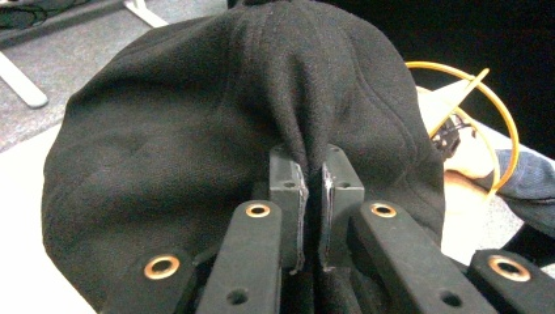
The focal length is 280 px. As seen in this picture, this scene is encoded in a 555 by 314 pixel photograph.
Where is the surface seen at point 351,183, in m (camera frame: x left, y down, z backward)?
(-0.022, 0.008, -0.081)

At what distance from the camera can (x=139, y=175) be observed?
0.11 m

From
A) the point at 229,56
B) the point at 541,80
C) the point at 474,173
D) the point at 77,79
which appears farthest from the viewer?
the point at 77,79

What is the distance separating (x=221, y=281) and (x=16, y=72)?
1.79 metres

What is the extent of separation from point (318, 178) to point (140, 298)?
59mm

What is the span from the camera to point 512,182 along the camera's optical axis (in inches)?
16.85

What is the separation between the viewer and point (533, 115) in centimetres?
113.7

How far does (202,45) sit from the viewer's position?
0.398 feet

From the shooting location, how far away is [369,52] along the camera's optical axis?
143 millimetres

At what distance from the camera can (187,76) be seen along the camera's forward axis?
133 mm

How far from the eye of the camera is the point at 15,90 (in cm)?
126.2

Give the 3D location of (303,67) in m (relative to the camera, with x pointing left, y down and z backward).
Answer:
(-0.009, -0.031, -0.098)

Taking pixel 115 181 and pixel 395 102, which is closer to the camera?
pixel 115 181

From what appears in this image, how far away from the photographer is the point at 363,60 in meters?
0.14

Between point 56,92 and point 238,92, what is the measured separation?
1588mm

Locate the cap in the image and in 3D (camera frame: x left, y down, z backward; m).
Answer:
(196, 131), at (0.035, -0.011, -0.126)

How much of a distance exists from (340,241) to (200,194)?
56 millimetres

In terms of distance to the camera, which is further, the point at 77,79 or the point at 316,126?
the point at 77,79
